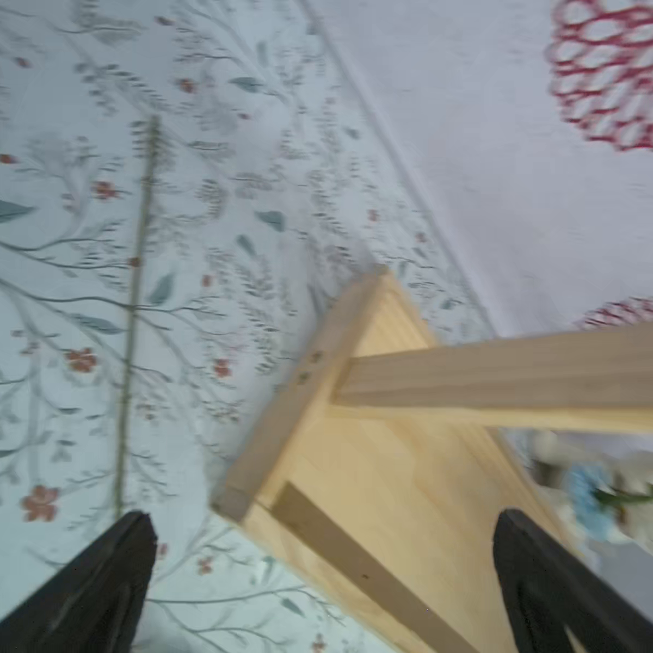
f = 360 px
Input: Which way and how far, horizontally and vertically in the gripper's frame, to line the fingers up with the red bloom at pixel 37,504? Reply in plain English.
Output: You'd move 6.3 inches left and 3.3 inches down.
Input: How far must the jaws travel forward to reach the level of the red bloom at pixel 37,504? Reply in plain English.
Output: About 2.9 inches, forward only.
